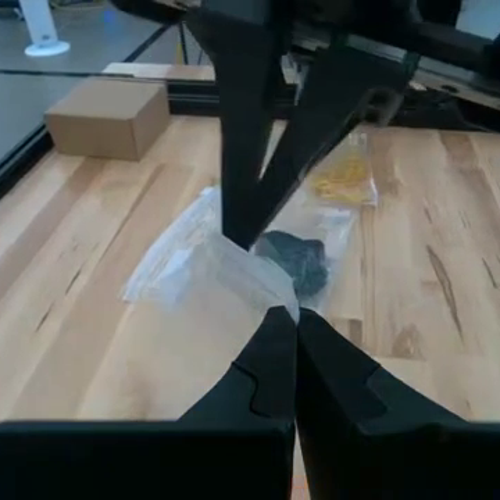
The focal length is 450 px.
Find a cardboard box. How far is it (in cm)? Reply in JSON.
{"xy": [107, 114], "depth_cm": 48.5}
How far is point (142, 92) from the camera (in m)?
0.53
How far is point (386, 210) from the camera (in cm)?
43.3
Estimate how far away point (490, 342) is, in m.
0.32
